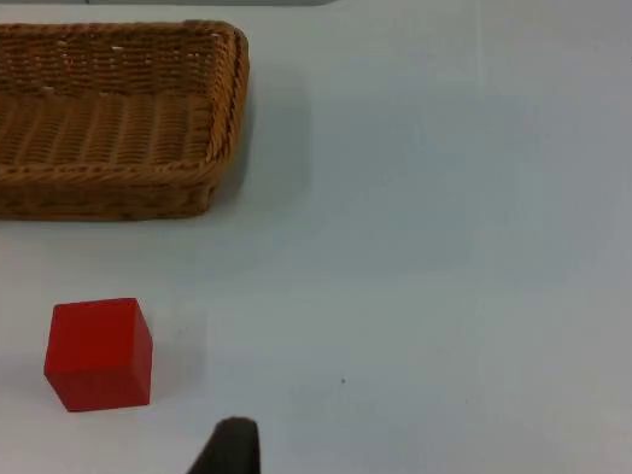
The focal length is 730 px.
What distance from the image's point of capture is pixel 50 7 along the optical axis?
0.76m

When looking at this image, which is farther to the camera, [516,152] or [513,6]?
[513,6]

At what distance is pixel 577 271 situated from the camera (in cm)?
50.6

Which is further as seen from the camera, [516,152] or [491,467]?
[516,152]

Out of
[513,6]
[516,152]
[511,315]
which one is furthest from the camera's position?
[513,6]

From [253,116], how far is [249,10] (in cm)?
16.7

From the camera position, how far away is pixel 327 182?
0.57 metres

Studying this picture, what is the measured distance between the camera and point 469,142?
1.967 feet

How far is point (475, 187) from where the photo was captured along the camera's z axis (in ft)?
1.85

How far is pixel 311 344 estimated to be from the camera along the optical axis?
47.0 centimetres

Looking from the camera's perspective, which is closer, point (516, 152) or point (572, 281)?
point (572, 281)

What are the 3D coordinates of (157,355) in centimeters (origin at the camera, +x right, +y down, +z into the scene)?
(-10.2, 7.6, 46.8)

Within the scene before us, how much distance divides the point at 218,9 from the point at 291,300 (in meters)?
0.38

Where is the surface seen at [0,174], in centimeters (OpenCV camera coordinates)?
(-21.0, -4.2, 48.9)

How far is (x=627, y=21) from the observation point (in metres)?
0.71

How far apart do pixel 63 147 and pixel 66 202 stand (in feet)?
0.33

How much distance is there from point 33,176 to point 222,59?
192mm

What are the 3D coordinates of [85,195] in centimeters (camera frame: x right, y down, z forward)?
(-16.1, -2.9, 51.0)

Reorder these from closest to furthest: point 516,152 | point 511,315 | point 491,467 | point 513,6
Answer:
point 491,467 < point 511,315 < point 516,152 < point 513,6

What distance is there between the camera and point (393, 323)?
48.0cm

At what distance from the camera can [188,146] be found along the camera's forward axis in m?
0.60

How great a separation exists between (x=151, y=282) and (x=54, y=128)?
7.68 inches

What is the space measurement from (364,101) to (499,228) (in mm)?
177
